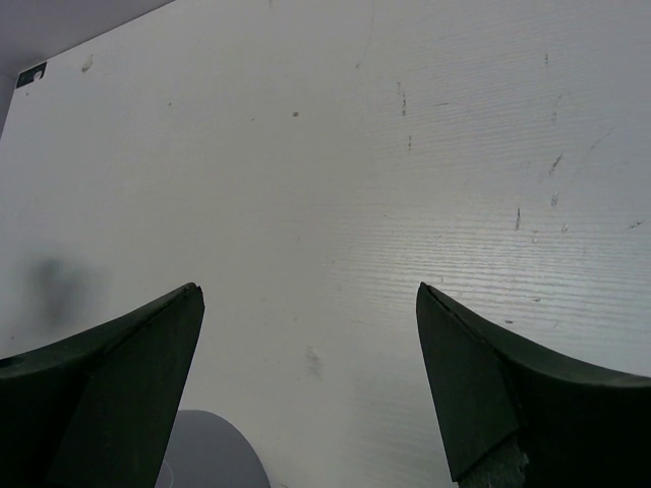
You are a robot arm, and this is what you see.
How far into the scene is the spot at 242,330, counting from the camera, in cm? The depth of the spot at 242,330 is 36 centimeters.
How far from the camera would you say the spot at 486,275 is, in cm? Along the camera's viewing axis, the spot at 486,275 is 27 centimeters out.
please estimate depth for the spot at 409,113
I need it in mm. The camera sees the spot at 409,113 at a depth of 327 millimeters.
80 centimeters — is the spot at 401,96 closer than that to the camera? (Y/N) Y
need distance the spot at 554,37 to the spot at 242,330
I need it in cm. A string stretched from the spot at 554,37 to the spot at 242,330 would measure 34 centimeters.
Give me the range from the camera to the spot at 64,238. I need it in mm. The distance from the camera to the spot at 64,238 is 560 millimeters.
